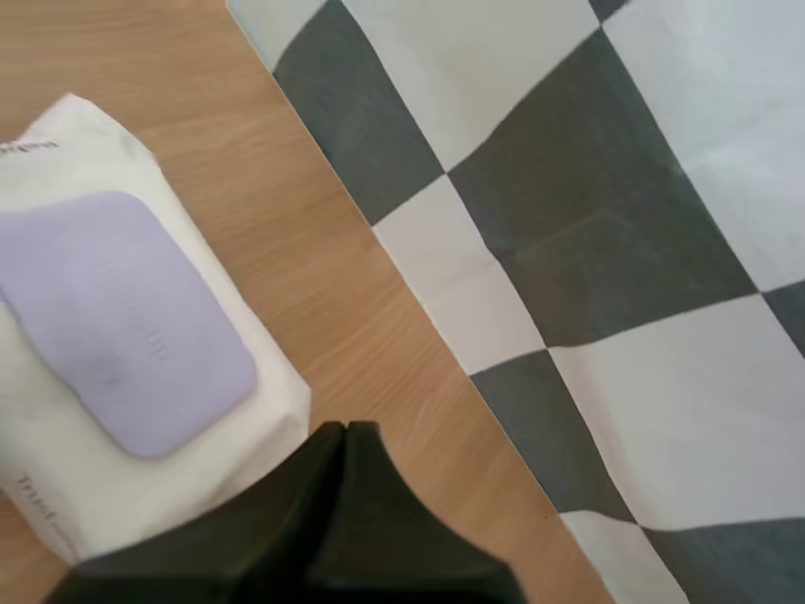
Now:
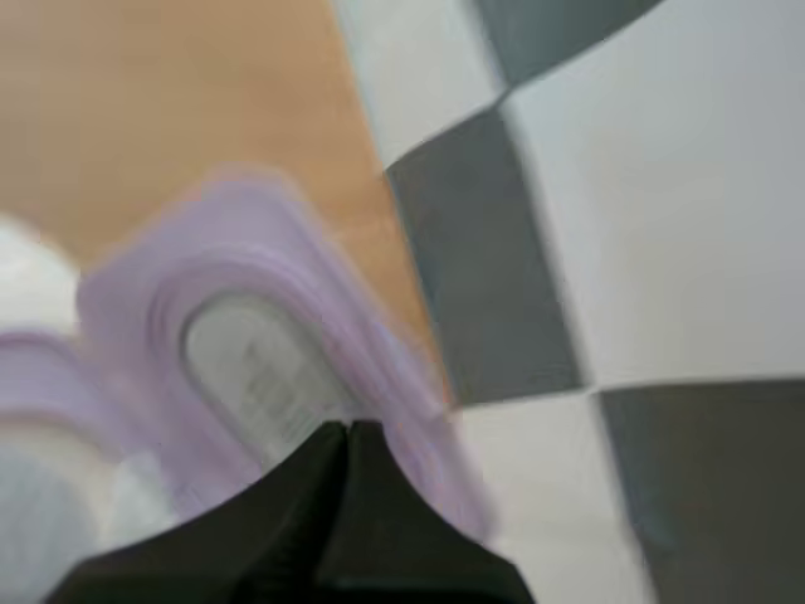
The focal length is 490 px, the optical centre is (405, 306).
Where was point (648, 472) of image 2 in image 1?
[483, 211]
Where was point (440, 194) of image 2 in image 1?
[314, 82]
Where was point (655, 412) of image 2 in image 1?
[475, 171]
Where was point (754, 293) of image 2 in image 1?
[493, 74]
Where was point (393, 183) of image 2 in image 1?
[279, 85]
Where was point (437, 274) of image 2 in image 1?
[328, 140]
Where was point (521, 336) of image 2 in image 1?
[392, 160]
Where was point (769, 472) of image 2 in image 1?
[528, 172]
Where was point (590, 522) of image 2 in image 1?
[467, 263]
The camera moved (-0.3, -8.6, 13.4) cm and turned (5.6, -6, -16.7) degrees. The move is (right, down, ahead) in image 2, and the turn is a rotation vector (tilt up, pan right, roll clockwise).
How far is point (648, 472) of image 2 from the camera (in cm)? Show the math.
Same point in image 1: (483, 211)
Lens distortion: small
With the camera's turn undone = (483, 211) rotated by (-5.6, 6, 16.7) degrees = (552, 292)
Parallax in y = 292 - 472 = -180 px
Pixels from centre = 292 - 306 = -14 px
Depth = (focal length · move down - pixels from centre · move ahead) / parallax = (490 · (-8.6) - (-14) · 13.4) / (-180) = (-4214 - (-187.6)) / (-180) = -4026.4 / (-180) = 22.4 cm
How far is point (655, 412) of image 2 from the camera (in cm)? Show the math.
Same point in image 1: (475, 171)
Lens distortion: small
With the camera's turn undone = (475, 171) rotated by (-5.6, 6, 16.7) degrees = (555, 251)
Parallax in y = 251 - 412 = -161 px
Pixels from centre = 251 - 306 = -55 px
Depth = (focal length · move down - pixels from centre · move ahead) / parallax = (490 · (-8.6) - (-55) · 13.4) / (-161) = (-4214 - (-737)) / (-161) = -3477 / (-161) = 21.6 cm
